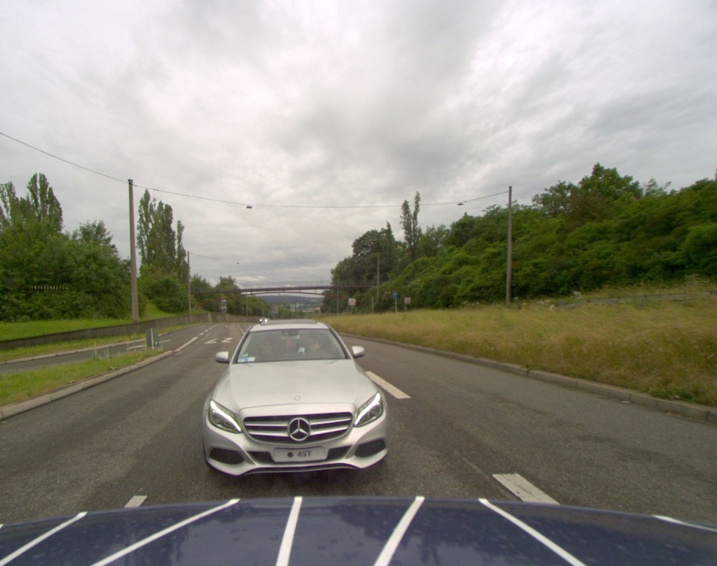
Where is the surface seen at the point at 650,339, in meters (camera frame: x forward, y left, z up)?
(7.47, -5.19, -1.08)

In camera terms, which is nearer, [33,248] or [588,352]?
[588,352]

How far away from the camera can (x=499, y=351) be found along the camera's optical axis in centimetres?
1020

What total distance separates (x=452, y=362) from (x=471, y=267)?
3991cm

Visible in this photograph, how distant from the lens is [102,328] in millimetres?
20854

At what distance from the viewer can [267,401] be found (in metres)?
3.18

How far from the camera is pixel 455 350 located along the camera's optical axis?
12.3 metres

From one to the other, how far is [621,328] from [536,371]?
6.45 ft

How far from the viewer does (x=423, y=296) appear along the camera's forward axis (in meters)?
53.2

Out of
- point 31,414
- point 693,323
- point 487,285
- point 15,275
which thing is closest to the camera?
point 31,414

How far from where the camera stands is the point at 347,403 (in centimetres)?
332

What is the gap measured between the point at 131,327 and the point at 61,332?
4.89 metres

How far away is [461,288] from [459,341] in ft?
113

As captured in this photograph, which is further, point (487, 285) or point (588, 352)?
point (487, 285)

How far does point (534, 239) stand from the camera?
44.7m

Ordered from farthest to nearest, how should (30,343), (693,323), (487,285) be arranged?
(487,285)
(30,343)
(693,323)

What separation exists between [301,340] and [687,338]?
6.51 metres

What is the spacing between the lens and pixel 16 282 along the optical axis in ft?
75.8

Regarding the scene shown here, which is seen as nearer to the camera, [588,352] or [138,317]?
[588,352]

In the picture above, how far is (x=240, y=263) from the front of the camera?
190 feet

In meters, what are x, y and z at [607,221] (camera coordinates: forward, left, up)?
(32.59, -19.05, 4.58)

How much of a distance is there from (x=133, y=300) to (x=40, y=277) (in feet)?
24.3

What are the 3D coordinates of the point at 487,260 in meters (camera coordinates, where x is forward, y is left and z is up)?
(44.11, -14.04, 2.28)
